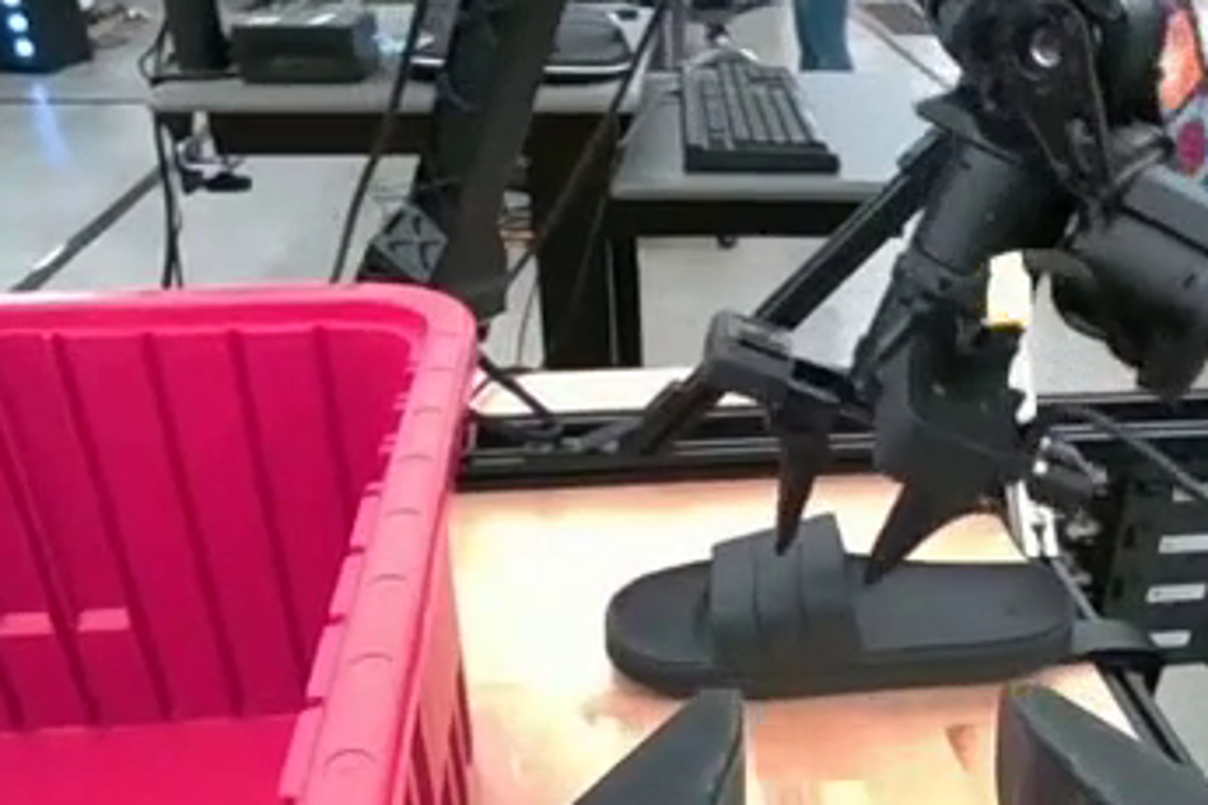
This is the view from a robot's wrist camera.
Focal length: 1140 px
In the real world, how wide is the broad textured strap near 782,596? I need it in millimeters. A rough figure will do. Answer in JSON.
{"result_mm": 69}
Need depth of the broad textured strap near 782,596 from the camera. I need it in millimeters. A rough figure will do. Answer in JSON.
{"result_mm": 534}
